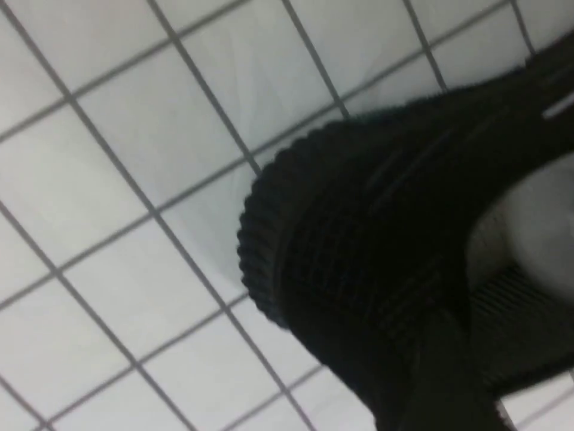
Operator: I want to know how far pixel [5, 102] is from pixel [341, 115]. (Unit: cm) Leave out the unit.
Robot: 11.2
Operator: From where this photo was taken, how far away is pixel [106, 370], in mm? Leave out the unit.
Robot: 210
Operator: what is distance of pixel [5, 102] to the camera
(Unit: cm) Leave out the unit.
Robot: 17.7
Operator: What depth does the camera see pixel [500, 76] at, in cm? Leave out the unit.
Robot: 21.1
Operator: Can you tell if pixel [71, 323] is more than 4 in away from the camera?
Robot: yes
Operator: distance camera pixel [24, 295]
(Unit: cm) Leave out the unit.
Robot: 19.5
